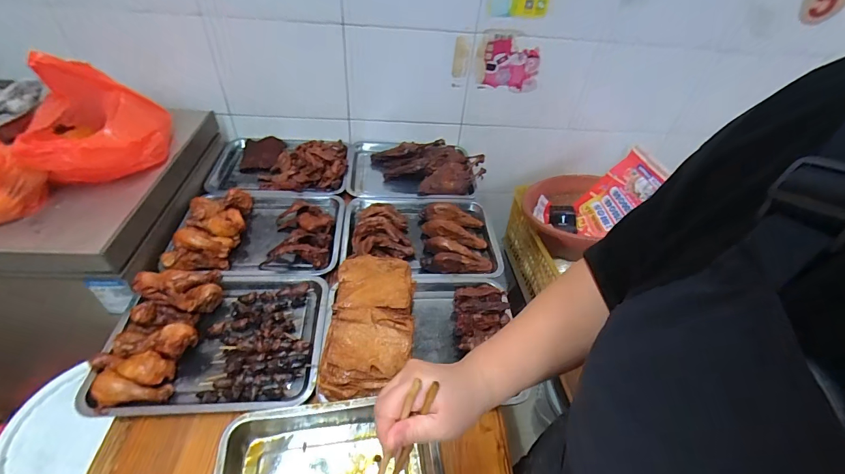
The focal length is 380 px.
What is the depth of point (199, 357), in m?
0.606
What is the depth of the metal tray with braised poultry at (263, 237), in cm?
83.7
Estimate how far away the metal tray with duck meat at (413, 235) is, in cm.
86.4
